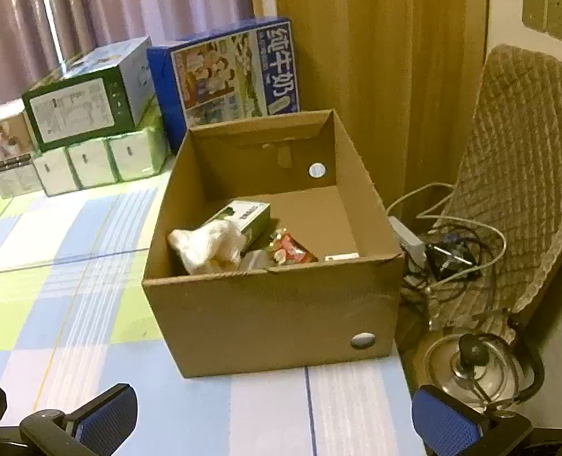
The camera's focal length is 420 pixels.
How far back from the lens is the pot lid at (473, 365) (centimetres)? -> The pot lid at (473, 365) sits about 49.7 centimetres away.
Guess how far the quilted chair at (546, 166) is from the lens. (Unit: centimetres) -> 66.1 centimetres, roughly.
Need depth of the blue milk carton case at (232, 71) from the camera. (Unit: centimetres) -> The camera is 75.0 centimetres from the blue milk carton case at (232, 71).
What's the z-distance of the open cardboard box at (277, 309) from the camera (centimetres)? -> I'd say 34.5 centimetres.
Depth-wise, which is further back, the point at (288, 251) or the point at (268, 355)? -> The point at (288, 251) sits farther back.
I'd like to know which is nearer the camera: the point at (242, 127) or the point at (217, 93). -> It's the point at (242, 127).
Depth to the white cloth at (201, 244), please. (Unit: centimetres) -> Depth: 38.4 centimetres.
